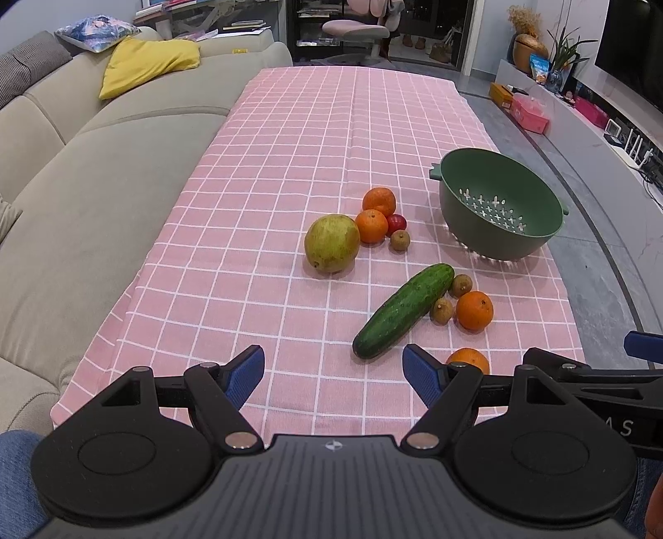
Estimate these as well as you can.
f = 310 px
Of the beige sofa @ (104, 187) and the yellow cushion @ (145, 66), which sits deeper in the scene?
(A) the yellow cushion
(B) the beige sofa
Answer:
A
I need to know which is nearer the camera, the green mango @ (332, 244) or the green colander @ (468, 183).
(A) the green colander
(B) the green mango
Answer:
B
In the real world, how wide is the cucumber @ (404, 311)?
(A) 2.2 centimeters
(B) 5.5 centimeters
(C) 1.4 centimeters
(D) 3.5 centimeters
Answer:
D
